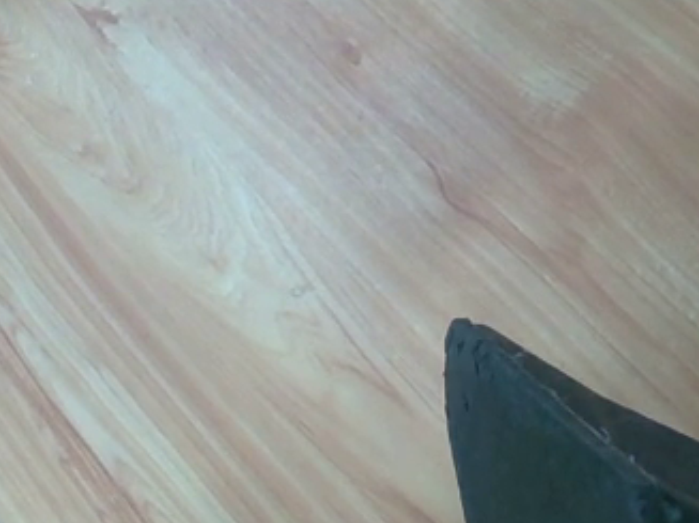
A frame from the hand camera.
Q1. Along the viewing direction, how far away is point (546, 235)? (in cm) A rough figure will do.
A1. 29 cm

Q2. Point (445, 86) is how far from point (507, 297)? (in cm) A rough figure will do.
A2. 7 cm

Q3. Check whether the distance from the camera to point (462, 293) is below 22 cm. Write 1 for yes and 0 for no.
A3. 0

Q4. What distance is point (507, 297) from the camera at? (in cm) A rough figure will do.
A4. 30 cm

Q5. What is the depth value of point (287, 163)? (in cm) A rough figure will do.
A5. 32 cm

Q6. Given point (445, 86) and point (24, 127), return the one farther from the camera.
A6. point (24, 127)

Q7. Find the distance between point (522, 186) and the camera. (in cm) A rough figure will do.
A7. 29 cm

